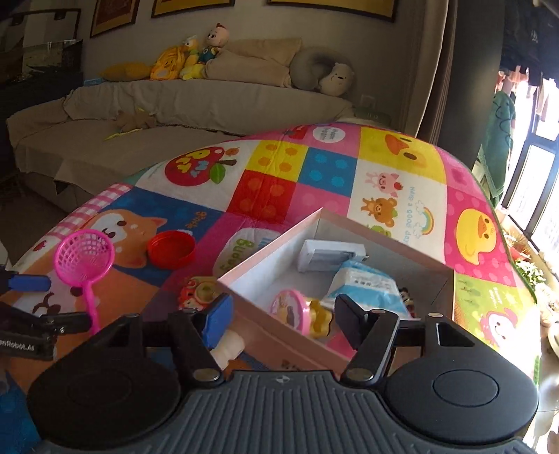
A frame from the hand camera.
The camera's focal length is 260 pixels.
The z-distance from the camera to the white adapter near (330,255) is 0.31 m.
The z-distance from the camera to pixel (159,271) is 0.29 m.
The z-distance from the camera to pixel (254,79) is 1.10 m.
